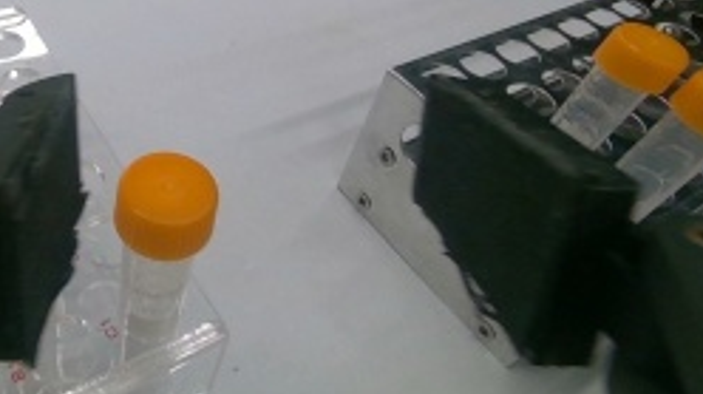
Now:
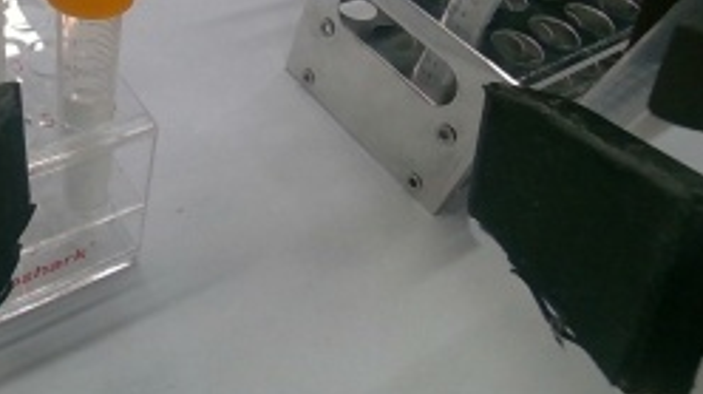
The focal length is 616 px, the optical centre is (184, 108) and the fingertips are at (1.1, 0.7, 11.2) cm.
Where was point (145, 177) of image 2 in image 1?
[209, 373]
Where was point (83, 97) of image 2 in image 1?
[149, 315]
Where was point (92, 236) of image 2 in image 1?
out of view
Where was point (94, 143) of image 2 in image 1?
[160, 360]
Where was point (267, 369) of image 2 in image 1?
out of view
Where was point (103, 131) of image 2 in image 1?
[167, 346]
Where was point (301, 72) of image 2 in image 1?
[356, 194]
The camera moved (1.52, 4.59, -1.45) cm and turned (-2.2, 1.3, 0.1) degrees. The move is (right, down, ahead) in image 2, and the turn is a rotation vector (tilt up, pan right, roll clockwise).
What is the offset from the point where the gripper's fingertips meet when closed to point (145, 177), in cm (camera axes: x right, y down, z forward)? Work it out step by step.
In image 1: (209, 373)
Lens distortion: small
Without the rotation = (209, 373) rotated by (2.2, -1.3, -0.1) degrees = (195, 345)
Shift in y = 345 − 177 = 168 px
Pixels from centre = 345 − 108 = 237 px
Depth = (focal length × move down − pixels from centre × move ahead) / shift = (616 × 4.59 − 237 × (-1.45)) / 168 = (2827.44 − (-343.65)) / 168 = 3171.09 / 168 = 18.9 cm
Right of the camera = (x − centre x) × depth / focal length = (145 − 184) × 18.9 / 616 = -1.2 cm
Down from the camera = (y − centre y) × depth / focal length = (177 − 108) × 18.9 / 616 = 2.1 cm
From the fingertips = (right, down, depth) − fingertips = (-1.2, 2.1, 18.9) − (1.1, 0.7, 11.2) = (-2.3, 1.4, 7.7) cm
Between the fingers? no
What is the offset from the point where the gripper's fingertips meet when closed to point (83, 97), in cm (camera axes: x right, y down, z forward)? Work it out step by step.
In image 1: (149, 315)
Lens distortion: small
Without the rotation = (149, 315) rotated by (2.2, -1.3, -0.1) degrees = (136, 289)
Shift in y = 289 − 97 = 192 px
Pixels from centre = 289 − 108 = 181 px
Depth = (focal length × move down − pixels from centre × move ahead) / shift = (616 × 4.59 − 181 × (-1.45)) / 192 = (2827.44 − (-262.45)) / 192 = 3089.89 / 192 = 16.1 cm
Right of the camera = (x − centre x) × depth / focal length = (83 − 184) × 16.1 / 616 = -2.6 cm
Down from the camera = (y − centre y) × depth / focal length = (97 − 108) × 16.1 / 616 = -0.3 cm
From the fingertips = (right, down, depth) − fingertips = (-2.6, -0.3, 16.1) − (1.1, 0.7, 11.2) = (-3.7, -1.0, 4.9) cm
Between the fingers? no
